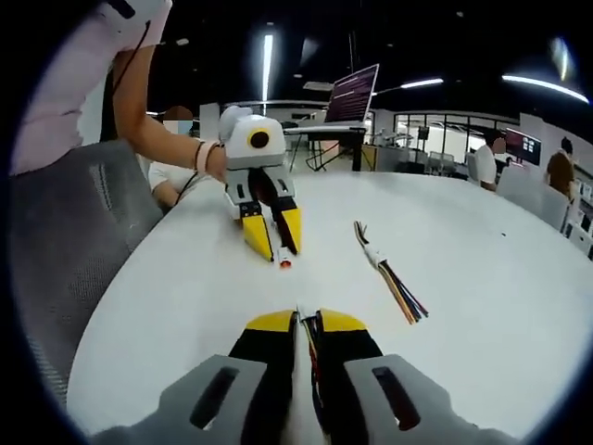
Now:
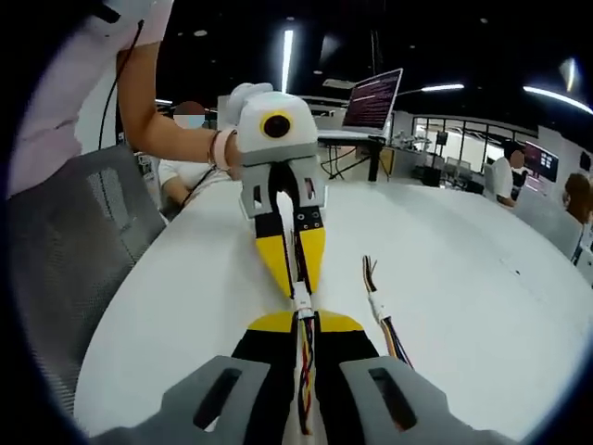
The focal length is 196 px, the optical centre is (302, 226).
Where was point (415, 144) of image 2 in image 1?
[397, 140]
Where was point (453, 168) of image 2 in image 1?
[437, 162]
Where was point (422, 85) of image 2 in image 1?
[402, 83]
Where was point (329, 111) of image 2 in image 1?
[310, 114]
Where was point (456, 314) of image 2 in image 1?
[449, 267]
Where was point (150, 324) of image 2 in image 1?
[151, 296]
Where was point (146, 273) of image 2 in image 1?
[146, 254]
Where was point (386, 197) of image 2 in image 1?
[372, 183]
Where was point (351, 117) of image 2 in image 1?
[332, 114]
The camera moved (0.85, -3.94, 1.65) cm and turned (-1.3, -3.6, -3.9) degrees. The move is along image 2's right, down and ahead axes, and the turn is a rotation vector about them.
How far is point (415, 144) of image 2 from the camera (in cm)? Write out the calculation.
In image 1: (397, 140)
Lens distortion: too large to triangulate
Depth by eye ≈ 426.7 cm
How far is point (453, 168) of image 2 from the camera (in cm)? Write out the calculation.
In image 1: (437, 162)
Lens distortion: too large to triangulate
Depth by eye ≈ 385.5 cm
